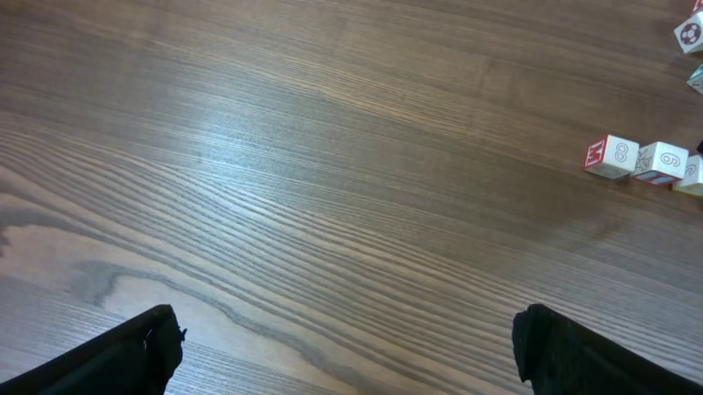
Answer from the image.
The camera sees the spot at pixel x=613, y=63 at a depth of 38.6 cm.
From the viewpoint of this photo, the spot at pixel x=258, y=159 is 36.5 cm away.
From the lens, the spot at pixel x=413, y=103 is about 37.7 cm away.
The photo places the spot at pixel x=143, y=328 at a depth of 8.0 cm.
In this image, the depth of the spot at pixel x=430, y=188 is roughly 35.9 cm.
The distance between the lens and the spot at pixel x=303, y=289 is 33.9 cm.
